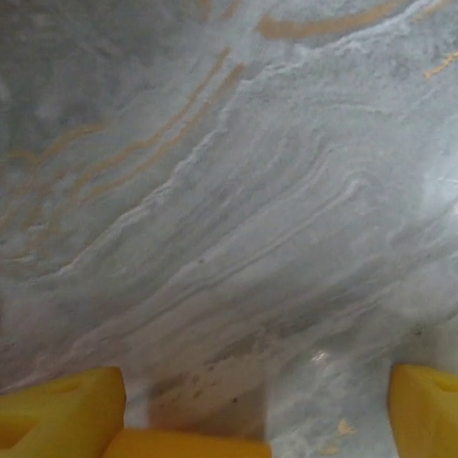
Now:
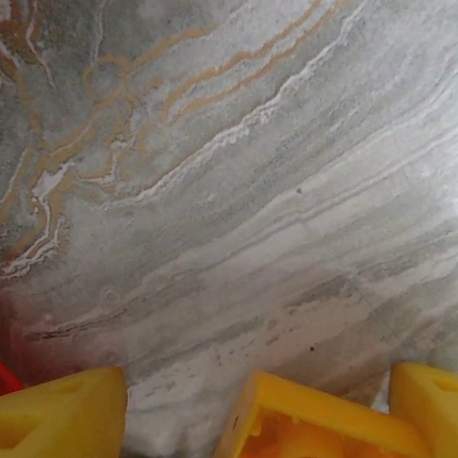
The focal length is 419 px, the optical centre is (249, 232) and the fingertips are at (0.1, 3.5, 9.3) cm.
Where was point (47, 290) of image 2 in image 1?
out of view
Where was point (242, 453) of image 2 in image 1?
out of view
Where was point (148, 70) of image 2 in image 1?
[53, 163]
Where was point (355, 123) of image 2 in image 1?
[243, 199]
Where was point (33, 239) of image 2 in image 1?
out of view
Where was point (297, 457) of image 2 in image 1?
out of view
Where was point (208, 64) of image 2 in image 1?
[105, 155]
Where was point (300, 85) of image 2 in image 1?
[189, 169]
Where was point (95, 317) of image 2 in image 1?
[34, 381]
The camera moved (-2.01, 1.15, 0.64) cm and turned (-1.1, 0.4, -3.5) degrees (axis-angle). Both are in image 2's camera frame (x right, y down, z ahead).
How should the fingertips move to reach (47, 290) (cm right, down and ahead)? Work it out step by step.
In image 1: out of view, so can't triangulate
Depth by eye ≈ 9.3 cm
Right of the camera = (x − centre x) × depth ÷ focal length = (47 − 249) × 9.3 ÷ 419 = -4.5 cm
Down from the camera = (y − centre y) × depth ÷ focal length = (290 − 232) × 9.3 ÷ 419 = 1.3 cm
Offset = (right, down, depth) − fingertips = (-4.5, 1.3, 9.3) − (0.1, 3.5, 9.3) = (-4.6, -2.2, 0.0) cm
Between the fingers? no
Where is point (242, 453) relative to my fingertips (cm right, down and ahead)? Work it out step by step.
In image 1: out of view, so can't triangulate
Depth by eye ≈ 8.4 cm
Right of the camera = (x − centre x) × depth ÷ focal length = (242 − 249) × 8.4 ÷ 419 = -0.1 cm
Down from the camera = (y − centre y) × depth ÷ focal length = (453 − 232) × 8.4 ÷ 419 = 4.4 cm
Offset = (right, down, depth) − fingertips = (-0.1, 4.4, 8.4) − (0.1, 3.5, 9.3) = (-0.2, 0.9, -0.9) cm
Between the fingers? yes
